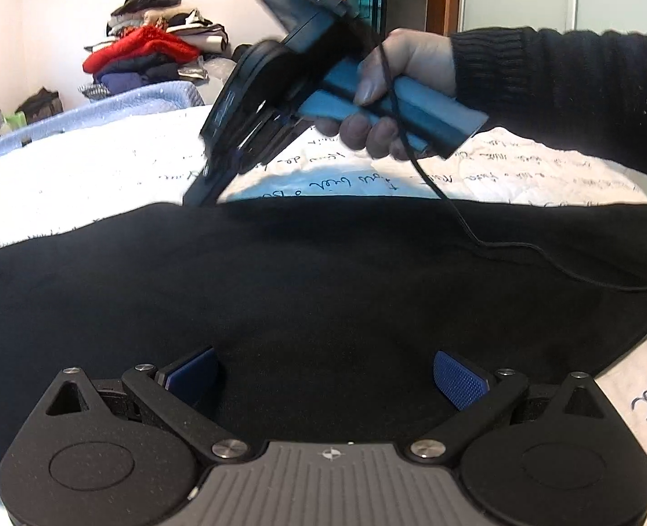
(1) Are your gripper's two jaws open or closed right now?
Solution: They are open, with a wide gap between them.
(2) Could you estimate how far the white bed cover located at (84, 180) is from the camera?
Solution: ~12.7 inches
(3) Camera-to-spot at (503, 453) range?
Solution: ~2.0 inches
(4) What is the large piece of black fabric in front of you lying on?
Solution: A white bed cover with writing
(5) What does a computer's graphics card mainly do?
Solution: It renders the images that are shown on the screen.
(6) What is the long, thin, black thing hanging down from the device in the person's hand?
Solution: A cable
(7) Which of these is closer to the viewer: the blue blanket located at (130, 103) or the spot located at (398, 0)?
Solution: The blue blanket
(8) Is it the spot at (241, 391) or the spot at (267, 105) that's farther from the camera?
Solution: The spot at (267, 105)
